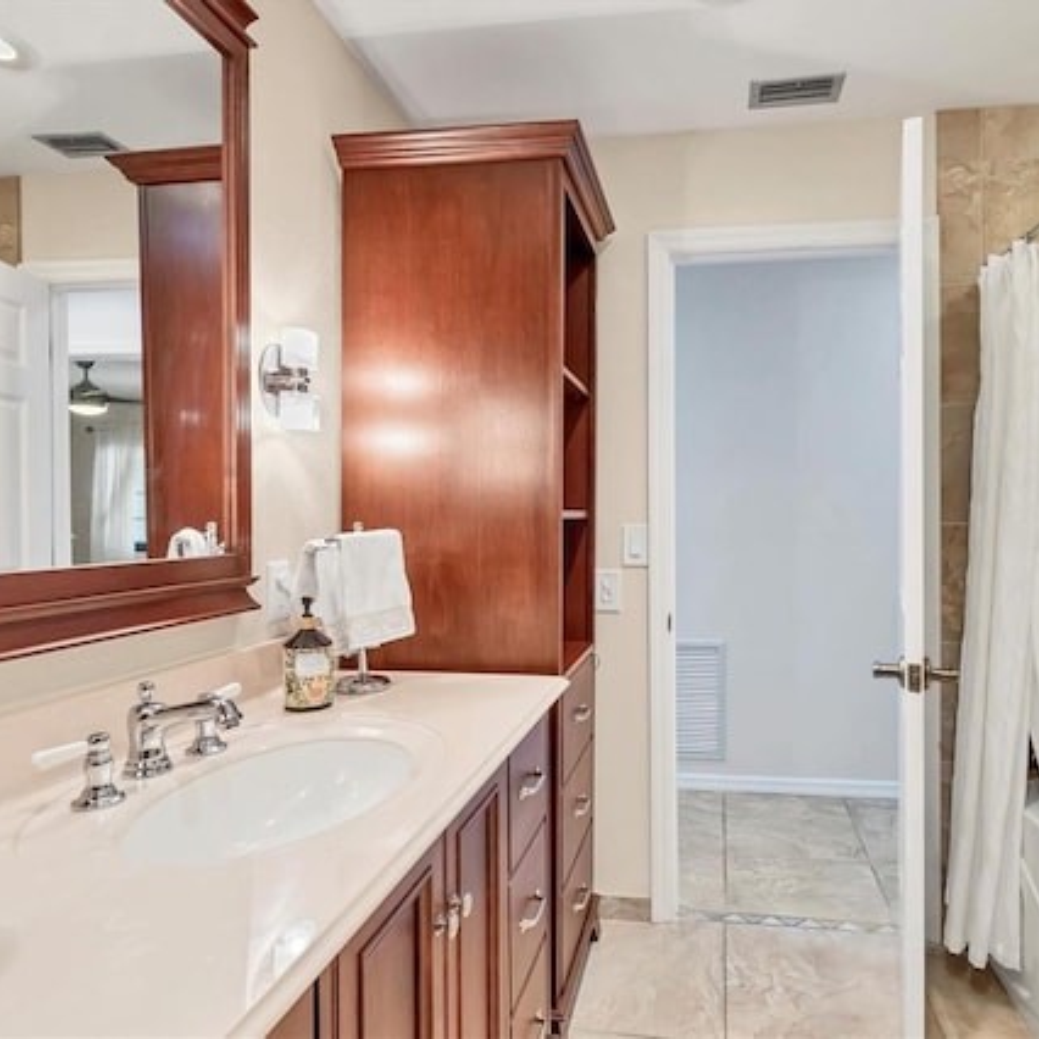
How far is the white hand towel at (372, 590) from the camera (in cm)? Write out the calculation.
Endpoints: (369, 529), (382, 645)
Actual size ≈ 24.4 cm
Apparent size = sqrt((382 - 369)^2 + (645 - 529)^2) = 117 px
Focal length ≈ 720 px
Depth = focal length * actual size / apparent size = 720 * 24.4 / 117 = 150.2 cm
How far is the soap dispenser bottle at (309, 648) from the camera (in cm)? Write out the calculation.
Endpoints: (308, 597), (308, 711)
Actual size ≈ 21.9 cm
Apparent size = 711 - 597 = 114 px
Depth = focal length * actual size / apparent size = 720 * 21.9 / 114 = 138.3 cm
